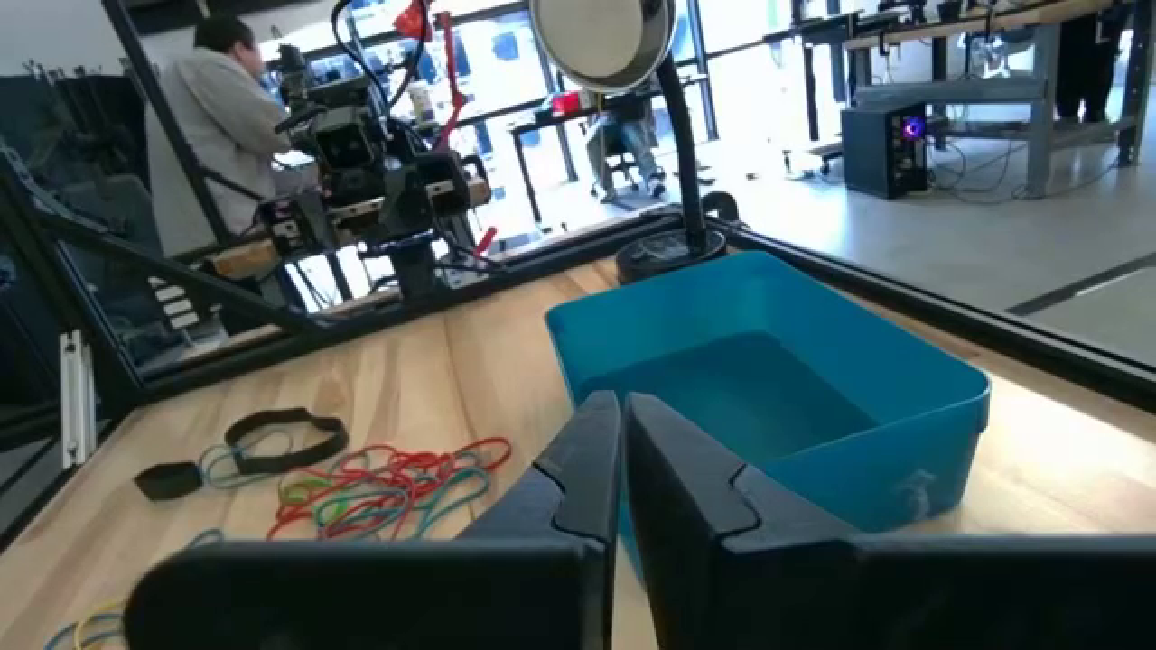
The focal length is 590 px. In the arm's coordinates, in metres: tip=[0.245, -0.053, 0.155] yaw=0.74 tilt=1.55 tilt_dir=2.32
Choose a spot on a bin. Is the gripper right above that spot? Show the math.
Bin: pixel (777, 407)
Spot straight below the gripper: below the picture
Error right in the picture ≈ 0.081 m
Error up in the picture ≈ 0.249 m
Picture right, in the arm's axes = (cos(yaw), sin(yaw)) = (cos(0.74), sin(0.74)) = (0.738, 0.674)
Picture up, in the arm's axes = (-sin(yaw), cos(yaw)) = (-0.674, 0.738)
Move = error right × picture right + error up × picture up = 0.081 × (0.738, 0.674) + 0.249 × (-0.674, 0.738) = (-0.108, 0.238) m
Target = tip + move = (0.245, -0.053) + (-0.108, 0.238) = (0.137, 0.185) m
Length of the move = √((-0.108)² + 0.238²) = 0.261 m
Lined up (within 0.02 m)? 0.261 ≥ 0.02, so no
